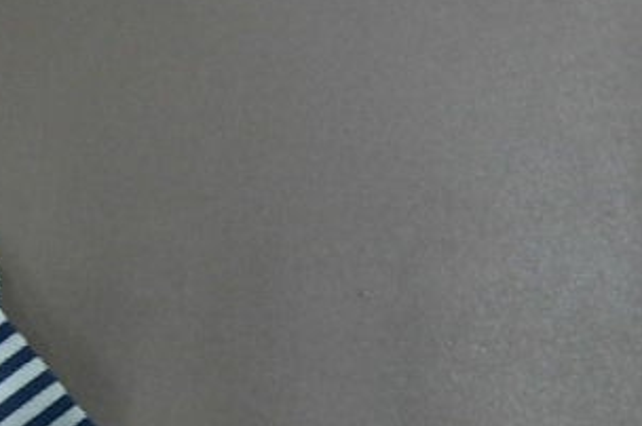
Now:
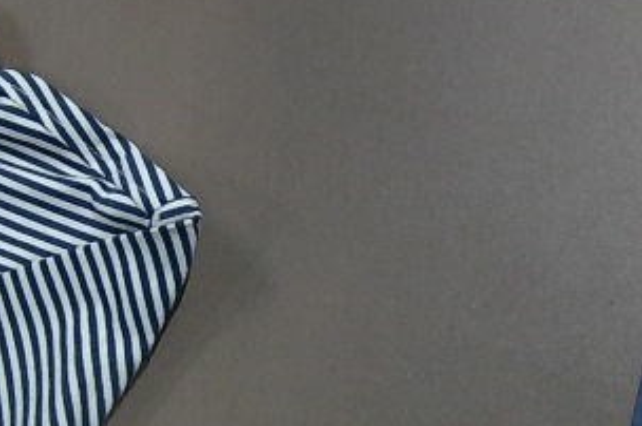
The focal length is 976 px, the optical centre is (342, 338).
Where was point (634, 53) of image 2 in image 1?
out of view
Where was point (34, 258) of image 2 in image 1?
out of view
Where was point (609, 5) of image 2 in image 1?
out of view
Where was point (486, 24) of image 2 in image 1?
out of view
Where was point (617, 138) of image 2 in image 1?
out of view
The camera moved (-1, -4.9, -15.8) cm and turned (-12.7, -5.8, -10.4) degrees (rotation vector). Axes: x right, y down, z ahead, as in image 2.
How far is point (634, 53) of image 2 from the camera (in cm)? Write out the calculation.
In image 1: out of view, so can't triangulate
Depth by eye ~ 38.8 cm
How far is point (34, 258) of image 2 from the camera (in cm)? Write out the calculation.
In image 1: out of view, so can't triangulate
Depth by eye ~ 38.7 cm
